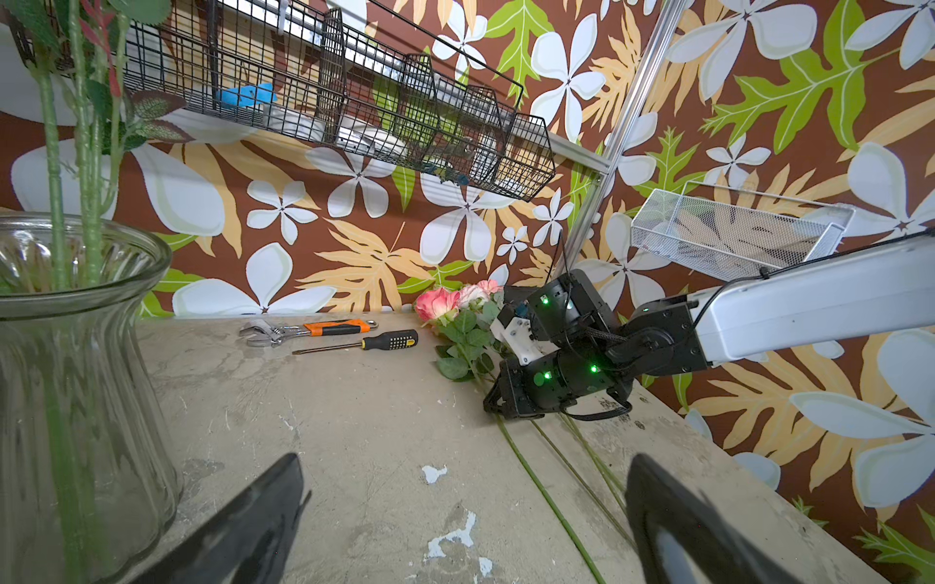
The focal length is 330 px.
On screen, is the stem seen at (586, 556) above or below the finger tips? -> The stem seen at (586, 556) appears below the finger tips in the image.
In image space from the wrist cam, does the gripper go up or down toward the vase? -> That's a move down.
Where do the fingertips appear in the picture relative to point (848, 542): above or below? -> The fingertips appear above point (848, 542) in the picture.
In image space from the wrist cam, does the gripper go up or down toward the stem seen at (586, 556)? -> That's a move down.
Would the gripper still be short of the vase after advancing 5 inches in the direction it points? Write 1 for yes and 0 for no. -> 0
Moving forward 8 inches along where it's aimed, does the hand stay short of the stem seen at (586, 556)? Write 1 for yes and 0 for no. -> 0
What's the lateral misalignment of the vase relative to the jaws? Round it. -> About 9 inches to the left, I think.
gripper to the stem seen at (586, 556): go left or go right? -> My answer: right.
